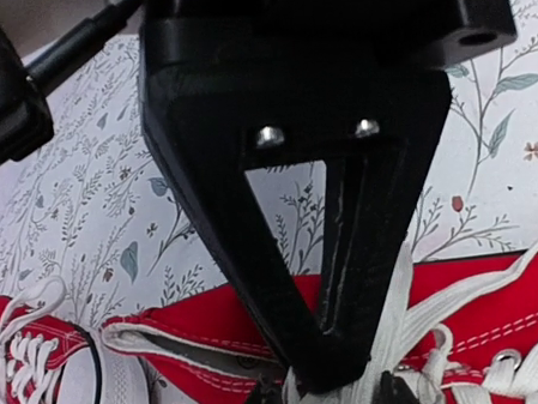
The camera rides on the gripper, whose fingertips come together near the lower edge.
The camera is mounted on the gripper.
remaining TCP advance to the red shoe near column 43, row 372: 2.0 inches
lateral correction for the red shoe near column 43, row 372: left
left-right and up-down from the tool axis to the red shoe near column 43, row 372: 6.3 inches to the left and 3.2 inches down
